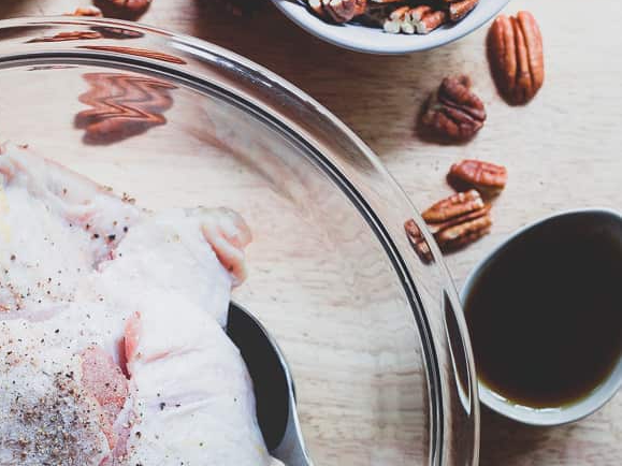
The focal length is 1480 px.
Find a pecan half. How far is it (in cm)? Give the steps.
Pixel: (517, 57)
Edge pixels: (512, 16), (520, 104)
Size in the image = √((520 − 512)² + (104 − 16)²) = 88 px
Real size ≈ 3.5 cm
Depth = focal length × real size / size in the image = 1480 × 3.5 / 88 = 58.9 cm
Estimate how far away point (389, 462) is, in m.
0.580
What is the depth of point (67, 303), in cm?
52.6
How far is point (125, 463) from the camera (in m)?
0.515
